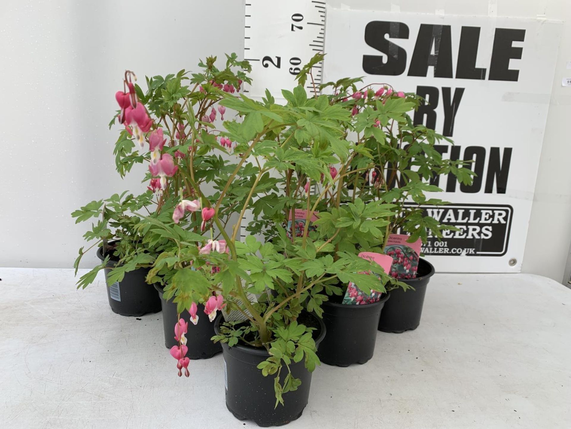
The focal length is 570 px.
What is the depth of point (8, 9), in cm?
130.3
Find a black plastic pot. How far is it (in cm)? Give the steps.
Position in the image: (406, 302)
Opposite edges: (389, 332), (430, 263)
Span in the image = sqrt((430 - 389)**2 + (332 - 263)**2) = 80 px
Actual span ~ 17.1 cm
Depth = focal length * actual span / span in the image = 570 * 17.1 / 80 = 121.8 cm
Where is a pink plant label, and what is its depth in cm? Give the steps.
Position in the image: (357, 292)
Opposite edges: (353, 305), (382, 254)
Span in the image = sqrt((382 - 353)**2 + (305 - 254)**2) = 59 px
Actual span ~ 10.7 cm
Depth = focal length * actual span / span in the image = 570 * 10.7 / 59 = 103.4 cm
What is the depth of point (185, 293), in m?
0.698
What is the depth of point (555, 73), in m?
1.440
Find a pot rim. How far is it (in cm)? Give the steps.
Position in the image: (264, 350)
Opposite edges: (222, 343), (325, 333)
Span in the image = sqrt((325 - 222)**2 + (343 - 333)**2) = 103 px
Actual span ~ 16.4 cm
Depth = focal length * actual span / span in the image = 570 * 16.4 / 103 = 90.8 cm
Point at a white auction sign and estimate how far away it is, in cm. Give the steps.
Position in the image: (467, 111)
Opposite edges: (420, 15), (520, 269)
Span in the image = sqrt((520 - 420)**2 + (269 - 15)**2) = 273 px
Actual span ~ 68.5 cm
Depth = focal length * actual span / span in the image = 570 * 68.5 / 273 = 143.0 cm
